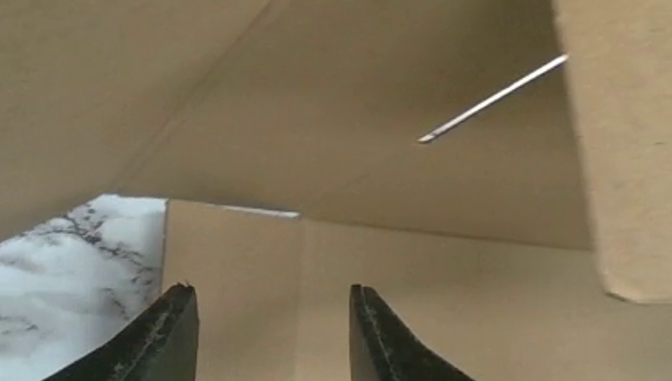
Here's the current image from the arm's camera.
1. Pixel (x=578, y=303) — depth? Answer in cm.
Depth: 30.3cm.
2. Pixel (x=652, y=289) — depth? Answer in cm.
Depth: 8.4cm.
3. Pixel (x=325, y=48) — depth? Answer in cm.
Depth: 13.0cm.
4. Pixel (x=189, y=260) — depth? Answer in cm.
Depth: 21.1cm.
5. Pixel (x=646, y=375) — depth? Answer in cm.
Depth: 32.4cm.
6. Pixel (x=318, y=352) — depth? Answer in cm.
Depth: 23.2cm.
